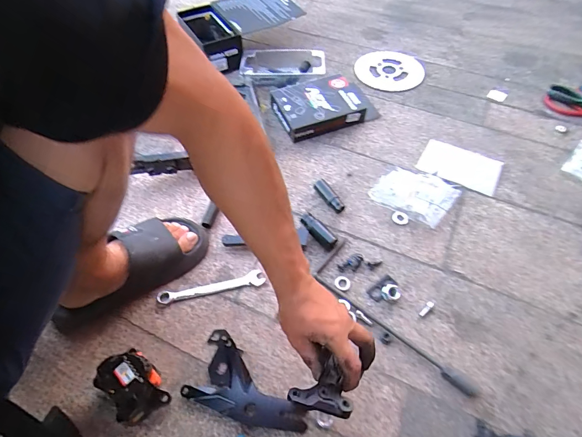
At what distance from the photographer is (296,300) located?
382 millimetres

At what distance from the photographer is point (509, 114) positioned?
80.2 cm

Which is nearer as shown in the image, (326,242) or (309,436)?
(309,436)

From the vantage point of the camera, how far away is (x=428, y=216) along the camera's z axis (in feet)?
2.096

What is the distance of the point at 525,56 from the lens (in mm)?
937

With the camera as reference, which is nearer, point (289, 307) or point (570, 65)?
point (289, 307)

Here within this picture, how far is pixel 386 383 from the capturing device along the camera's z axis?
49.0 cm

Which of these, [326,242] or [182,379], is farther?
[326,242]

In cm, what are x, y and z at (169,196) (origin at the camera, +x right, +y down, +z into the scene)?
(-23.9, -4.4, 68.0)

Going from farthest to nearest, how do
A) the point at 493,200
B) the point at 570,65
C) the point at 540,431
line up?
1. the point at 570,65
2. the point at 493,200
3. the point at 540,431

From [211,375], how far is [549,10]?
143.6cm

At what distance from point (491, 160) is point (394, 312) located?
0.401 metres

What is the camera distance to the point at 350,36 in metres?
0.963

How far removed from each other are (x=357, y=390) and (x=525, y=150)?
617mm

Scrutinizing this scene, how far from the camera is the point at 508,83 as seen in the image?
871 mm

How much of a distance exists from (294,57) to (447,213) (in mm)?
522

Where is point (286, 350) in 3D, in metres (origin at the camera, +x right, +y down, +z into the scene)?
(-0.007, 0.197, 0.515)

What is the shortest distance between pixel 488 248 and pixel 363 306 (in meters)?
0.255

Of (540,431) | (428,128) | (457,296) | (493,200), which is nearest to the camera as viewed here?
(540,431)

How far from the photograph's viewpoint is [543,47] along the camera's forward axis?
0.948 m

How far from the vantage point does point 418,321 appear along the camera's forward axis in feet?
1.770

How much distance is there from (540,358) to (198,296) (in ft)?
1.720

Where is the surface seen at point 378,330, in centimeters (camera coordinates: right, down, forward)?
(13.3, 17.1, 52.8)
